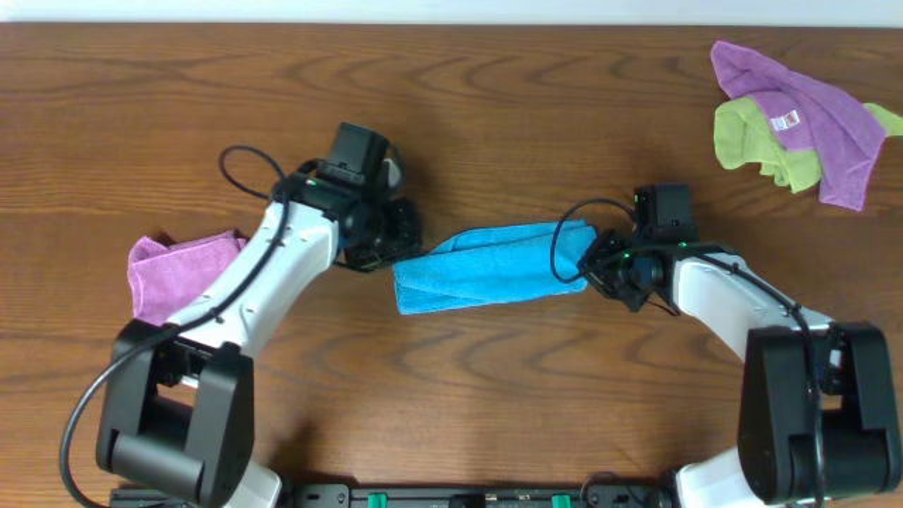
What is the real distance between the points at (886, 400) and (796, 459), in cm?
7.8
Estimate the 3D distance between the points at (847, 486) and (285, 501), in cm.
53.0
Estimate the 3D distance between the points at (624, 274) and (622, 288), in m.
0.029
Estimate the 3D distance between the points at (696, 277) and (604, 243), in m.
0.223
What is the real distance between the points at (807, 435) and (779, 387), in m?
0.037
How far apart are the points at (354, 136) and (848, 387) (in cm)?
49.2
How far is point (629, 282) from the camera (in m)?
0.792
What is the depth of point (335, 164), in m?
0.664
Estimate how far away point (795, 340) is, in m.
0.460
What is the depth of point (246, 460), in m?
0.496
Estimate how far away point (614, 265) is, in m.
0.816
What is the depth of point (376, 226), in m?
0.719
